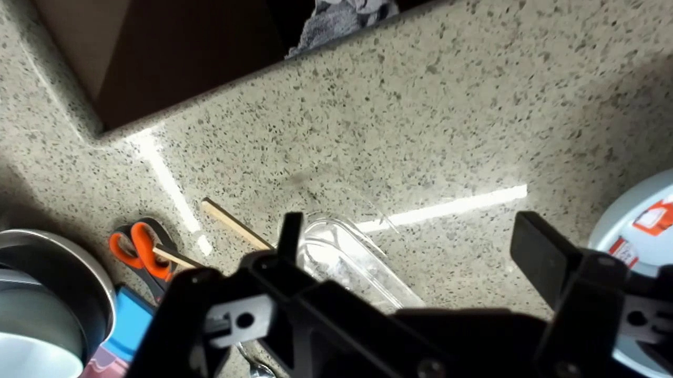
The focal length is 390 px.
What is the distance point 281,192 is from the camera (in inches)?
14.87

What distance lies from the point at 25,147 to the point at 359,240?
14.64 inches

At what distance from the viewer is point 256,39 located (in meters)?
0.906

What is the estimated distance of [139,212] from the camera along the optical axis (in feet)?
1.385

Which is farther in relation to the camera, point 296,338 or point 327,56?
point 327,56

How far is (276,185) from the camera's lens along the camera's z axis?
376 millimetres

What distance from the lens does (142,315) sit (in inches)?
18.70

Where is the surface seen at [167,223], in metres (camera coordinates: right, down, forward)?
(-0.188, 0.037, 0.422)

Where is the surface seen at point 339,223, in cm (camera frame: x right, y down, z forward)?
(0.1, 3.3, 37.9)

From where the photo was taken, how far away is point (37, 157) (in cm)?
41.8

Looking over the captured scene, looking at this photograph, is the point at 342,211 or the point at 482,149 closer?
the point at 482,149

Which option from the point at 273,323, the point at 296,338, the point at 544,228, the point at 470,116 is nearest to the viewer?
the point at 296,338

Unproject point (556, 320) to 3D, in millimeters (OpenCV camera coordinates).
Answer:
(48, 29, 86)

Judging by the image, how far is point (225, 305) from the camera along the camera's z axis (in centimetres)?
10.9

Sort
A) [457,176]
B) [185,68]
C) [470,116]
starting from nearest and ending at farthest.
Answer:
[470,116], [457,176], [185,68]

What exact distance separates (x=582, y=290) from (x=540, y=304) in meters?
0.321

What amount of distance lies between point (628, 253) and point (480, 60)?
0.690 feet

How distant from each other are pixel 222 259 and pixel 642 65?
0.413 meters

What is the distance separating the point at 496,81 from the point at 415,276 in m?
0.199

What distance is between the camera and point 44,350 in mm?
420

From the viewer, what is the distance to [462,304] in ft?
1.288

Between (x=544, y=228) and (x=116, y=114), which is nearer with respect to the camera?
(x=544, y=228)

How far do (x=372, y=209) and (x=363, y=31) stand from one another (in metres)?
0.157
